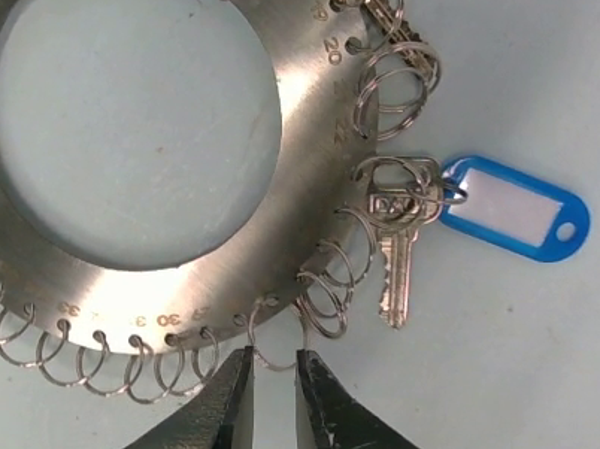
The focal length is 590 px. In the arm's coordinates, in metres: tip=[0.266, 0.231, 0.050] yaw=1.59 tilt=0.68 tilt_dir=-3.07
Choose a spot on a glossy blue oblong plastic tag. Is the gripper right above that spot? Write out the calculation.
Glossy blue oblong plastic tag: at (515, 212)
Going straight down, the gripper lands at: (280, 320)
Error right in the image ≈ 0.072 m
Error up in the image ≈ 0.035 m
Image right, in the arm's axes = (cos(yaw), sin(yaw)) = (cos(1.59), sin(1.59)) = (-0.019, 1.000)
Image up, in the arm's axes = (-sin(yaw), cos(yaw)) = (-1.000, -0.019)
Move = error right · image right + error up · image up = 0.072 · (-0.019, 1.000) + 0.035 · (-1.000, -0.019) = (-0.036, 0.071) m
Goal = tip + move = (0.266, 0.231) + (-0.036, 0.071) = (0.230, 0.302) m
Distance to move = √((-0.036)² + 0.071²) = 0.080 m
Lined up (within 0.02 m)? 0.080 ≥ 0.02, so no
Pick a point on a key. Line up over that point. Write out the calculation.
Key: at (393, 202)
Going straight down, the gripper lands at: (280, 320)
Error right in the image ≈ 0.035 m
Error up in the image ≈ 0.038 m
Image right, in the arm's axes = (cos(yaw), sin(yaw)) = (cos(1.59), sin(1.59)) = (-0.019, 1.000)
Image up, in the arm's axes = (-sin(yaw), cos(yaw)) = (-1.000, -0.019)
Move = error right · image right + error up · image up = 0.035 · (-0.019, 1.000) + 0.038 · (-1.000, -0.019) = (-0.039, 0.034) m
Goal = tip + move = (0.266, 0.231) + (-0.039, 0.034) = (0.227, 0.265) m
Distance to move = √((-0.039)² + 0.034²) = 0.052 m
Lined up already (within 0.02 m)? 0.052 ≥ 0.02, so no
